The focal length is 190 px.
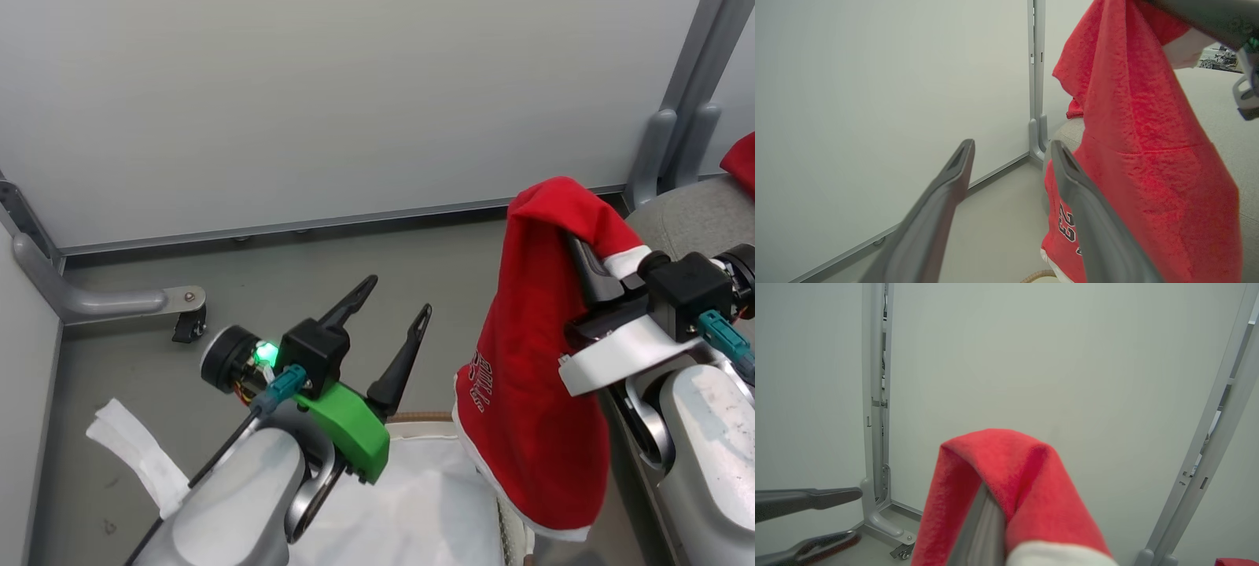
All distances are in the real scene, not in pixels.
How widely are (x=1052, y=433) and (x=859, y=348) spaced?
637 millimetres

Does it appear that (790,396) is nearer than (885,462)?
Yes

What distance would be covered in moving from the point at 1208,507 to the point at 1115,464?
0.276m

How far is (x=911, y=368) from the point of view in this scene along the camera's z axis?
67.9cm

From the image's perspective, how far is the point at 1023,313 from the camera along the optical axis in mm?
545

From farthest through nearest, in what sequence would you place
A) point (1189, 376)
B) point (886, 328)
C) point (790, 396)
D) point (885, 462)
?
point (885, 462), point (886, 328), point (1189, 376), point (790, 396)

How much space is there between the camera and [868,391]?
24.15 inches

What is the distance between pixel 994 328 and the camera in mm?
574

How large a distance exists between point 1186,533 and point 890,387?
1.090m

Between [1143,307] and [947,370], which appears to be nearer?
[1143,307]

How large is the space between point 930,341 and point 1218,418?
0.863m

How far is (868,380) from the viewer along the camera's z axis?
1.989ft

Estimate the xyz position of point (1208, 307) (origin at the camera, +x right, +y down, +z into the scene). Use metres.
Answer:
(0.488, -0.284, 0.432)

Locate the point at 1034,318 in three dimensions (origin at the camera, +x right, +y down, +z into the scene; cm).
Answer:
(8.1, -29.7, 54.0)

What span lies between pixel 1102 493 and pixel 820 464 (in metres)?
0.828

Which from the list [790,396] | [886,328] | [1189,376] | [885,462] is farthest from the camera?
[885,462]

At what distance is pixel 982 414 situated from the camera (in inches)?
25.37

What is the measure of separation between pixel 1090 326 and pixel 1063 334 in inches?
2.83

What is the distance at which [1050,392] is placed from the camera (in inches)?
22.54

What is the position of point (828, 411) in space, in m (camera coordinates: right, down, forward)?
(-0.489, -0.035, 0.513)

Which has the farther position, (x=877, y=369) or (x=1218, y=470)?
(x=877, y=369)

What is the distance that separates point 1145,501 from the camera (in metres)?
0.557

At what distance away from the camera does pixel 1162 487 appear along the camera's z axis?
53.9cm
